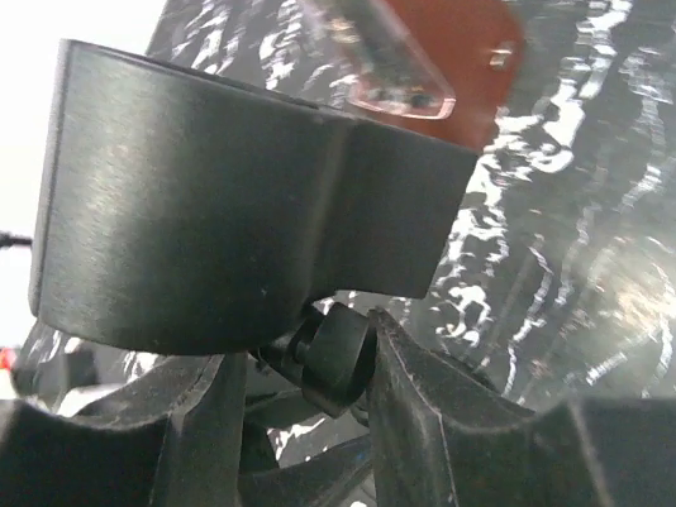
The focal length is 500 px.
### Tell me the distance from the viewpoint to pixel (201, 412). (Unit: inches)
About 3.0 in

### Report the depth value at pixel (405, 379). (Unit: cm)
About 9.0 cm

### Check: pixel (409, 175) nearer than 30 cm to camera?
Yes

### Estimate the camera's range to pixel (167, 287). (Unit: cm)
About 7.3 cm

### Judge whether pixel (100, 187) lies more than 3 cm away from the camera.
Yes

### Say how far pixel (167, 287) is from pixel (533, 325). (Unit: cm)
About 31.2 cm

